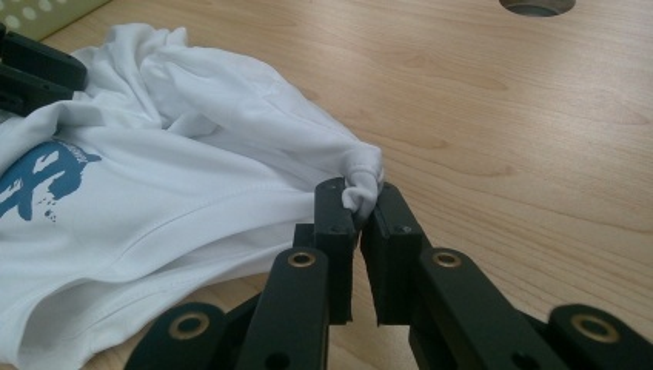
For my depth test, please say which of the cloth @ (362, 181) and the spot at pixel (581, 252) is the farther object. The more distant is the spot at pixel (581, 252).
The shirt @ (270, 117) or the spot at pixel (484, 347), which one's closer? It looks like the spot at pixel (484, 347) is nearer.
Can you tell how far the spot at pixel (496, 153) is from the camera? The spot at pixel (496, 153) sits about 16.9 centimeters away.
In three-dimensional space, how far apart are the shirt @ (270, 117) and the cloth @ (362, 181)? Roughly 6.3 centimeters in a straight line.
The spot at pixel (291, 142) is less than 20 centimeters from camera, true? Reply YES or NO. YES
